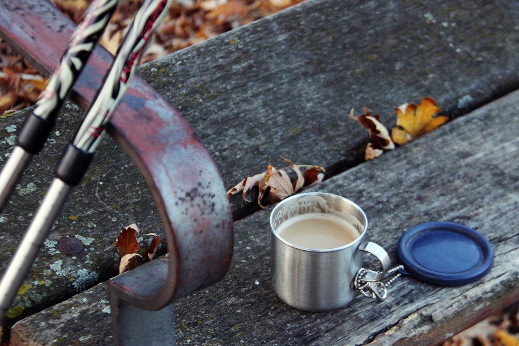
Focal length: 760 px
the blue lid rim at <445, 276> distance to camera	66 cm.
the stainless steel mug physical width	9 cm.
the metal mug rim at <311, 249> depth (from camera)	61 cm.
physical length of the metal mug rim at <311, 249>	8 cm.
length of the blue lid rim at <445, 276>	9 cm.
